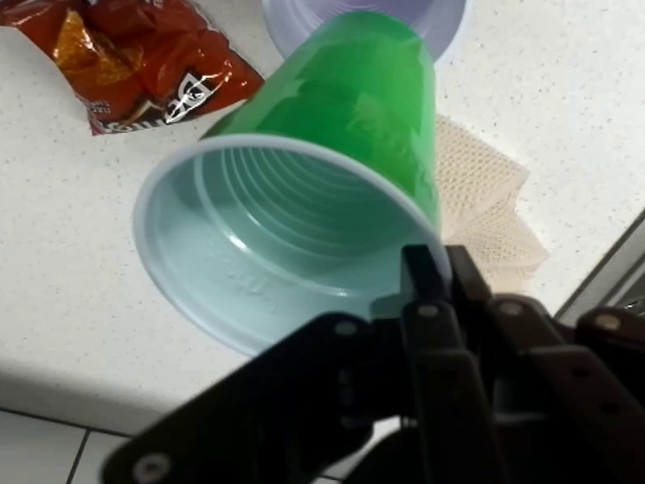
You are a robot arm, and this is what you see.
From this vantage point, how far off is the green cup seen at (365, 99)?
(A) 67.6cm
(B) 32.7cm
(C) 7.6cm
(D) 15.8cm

D

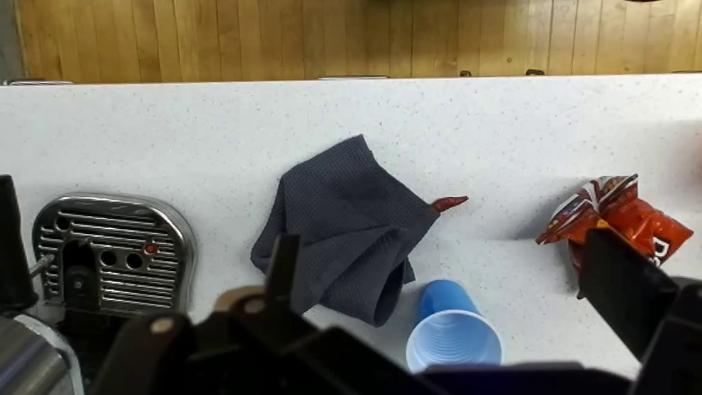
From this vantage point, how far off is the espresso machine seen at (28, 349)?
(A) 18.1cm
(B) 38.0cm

B

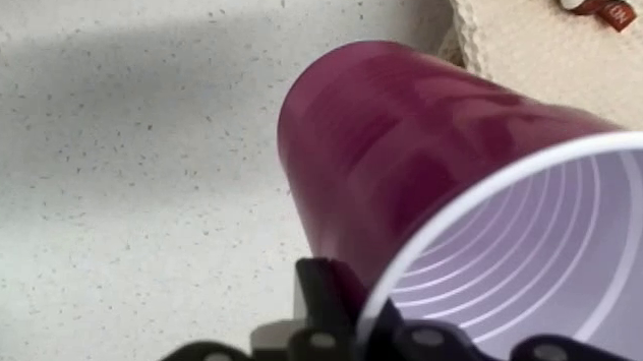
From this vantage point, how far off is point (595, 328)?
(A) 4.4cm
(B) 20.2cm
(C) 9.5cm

B

